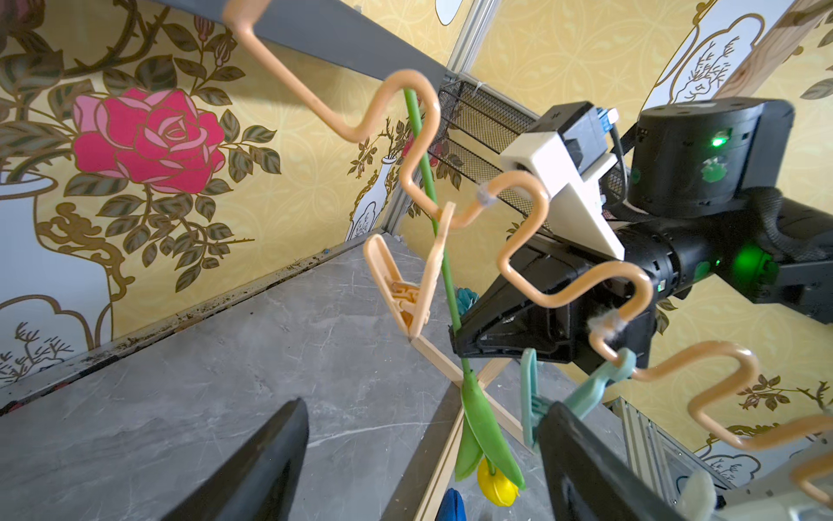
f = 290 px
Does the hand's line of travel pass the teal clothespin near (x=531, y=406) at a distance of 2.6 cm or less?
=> no
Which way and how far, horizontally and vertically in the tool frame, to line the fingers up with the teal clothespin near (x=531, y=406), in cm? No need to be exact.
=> Right 5 cm, down 3 cm.
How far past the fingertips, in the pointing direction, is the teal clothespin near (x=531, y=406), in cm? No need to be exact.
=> Approximately 2 cm.
